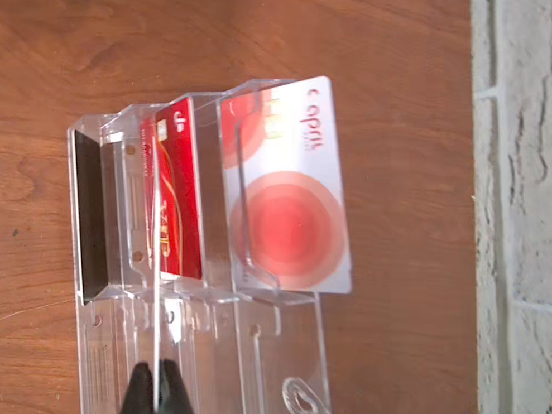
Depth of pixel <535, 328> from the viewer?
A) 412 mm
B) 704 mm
A
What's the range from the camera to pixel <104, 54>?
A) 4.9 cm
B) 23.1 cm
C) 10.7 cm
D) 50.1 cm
B
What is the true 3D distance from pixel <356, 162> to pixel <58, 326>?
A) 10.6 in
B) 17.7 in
A
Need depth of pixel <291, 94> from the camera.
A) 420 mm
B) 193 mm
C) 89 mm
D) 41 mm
B
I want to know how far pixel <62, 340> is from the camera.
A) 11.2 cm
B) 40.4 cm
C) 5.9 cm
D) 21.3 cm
D
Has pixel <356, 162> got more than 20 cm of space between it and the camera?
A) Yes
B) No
A
